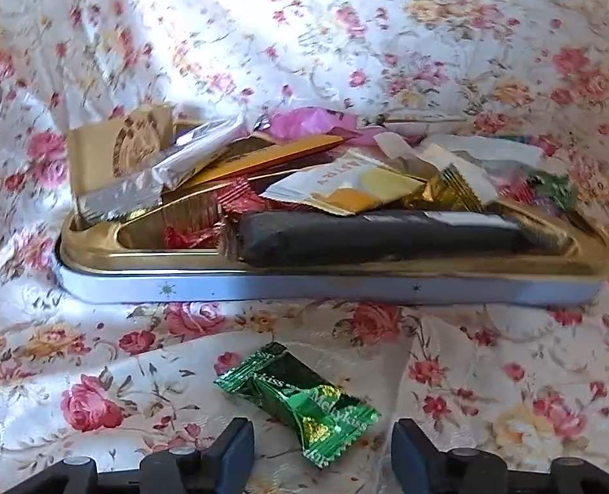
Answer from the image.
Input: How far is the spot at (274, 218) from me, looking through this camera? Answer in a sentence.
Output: The camera is separated from the spot at (274, 218) by 19.5 centimeters.
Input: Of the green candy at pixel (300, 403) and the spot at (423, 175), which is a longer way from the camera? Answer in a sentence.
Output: Of the two, the green candy at pixel (300, 403) and the spot at (423, 175), the farther is the spot at (423, 175).
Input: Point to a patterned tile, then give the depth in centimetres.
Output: I don't see any patterned tile in this image.
